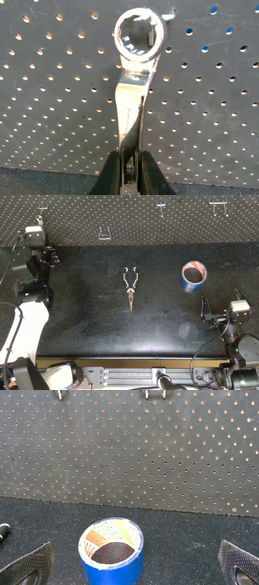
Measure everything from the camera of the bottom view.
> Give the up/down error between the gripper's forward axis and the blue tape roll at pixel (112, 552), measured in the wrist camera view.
151 millimetres down.
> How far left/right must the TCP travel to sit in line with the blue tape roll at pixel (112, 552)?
43 millimetres left.
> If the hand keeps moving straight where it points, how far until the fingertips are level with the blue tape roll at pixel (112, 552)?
~129 millimetres.
